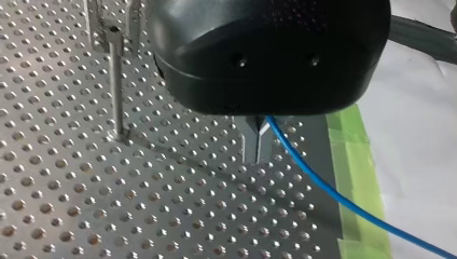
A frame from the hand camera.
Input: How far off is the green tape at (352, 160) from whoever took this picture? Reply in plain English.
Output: The distance between the lens and the green tape at (352, 160) is 0.37 metres.
